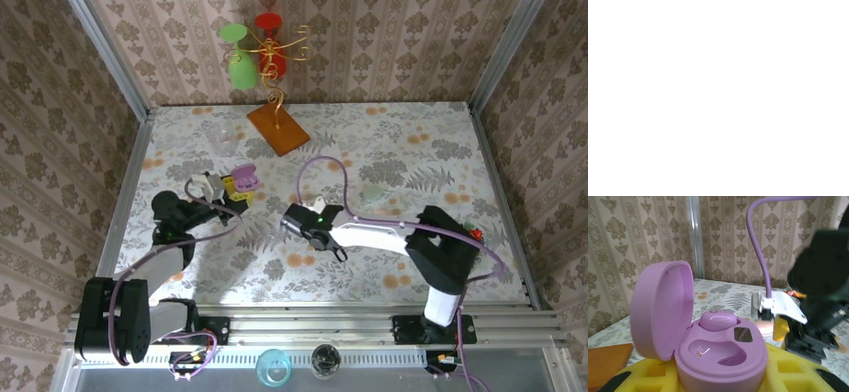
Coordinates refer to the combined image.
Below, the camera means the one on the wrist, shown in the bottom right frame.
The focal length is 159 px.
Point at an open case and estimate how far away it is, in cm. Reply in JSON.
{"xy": [722, 357], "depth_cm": 6.8}
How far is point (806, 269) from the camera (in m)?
0.17
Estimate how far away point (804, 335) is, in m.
0.21
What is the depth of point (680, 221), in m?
0.79
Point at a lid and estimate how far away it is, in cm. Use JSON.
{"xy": [662, 310], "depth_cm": 7.3}
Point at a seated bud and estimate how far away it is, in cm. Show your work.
Location: (716, 319)
Edges: (700, 320), (736, 320)
Size in the image = 736 - 700 = 36 px
True size ≈ 2.1 cm
Distance from the camera = focal length · true size / size in the image = 159 · 2.1 / 36 = 9.3 cm
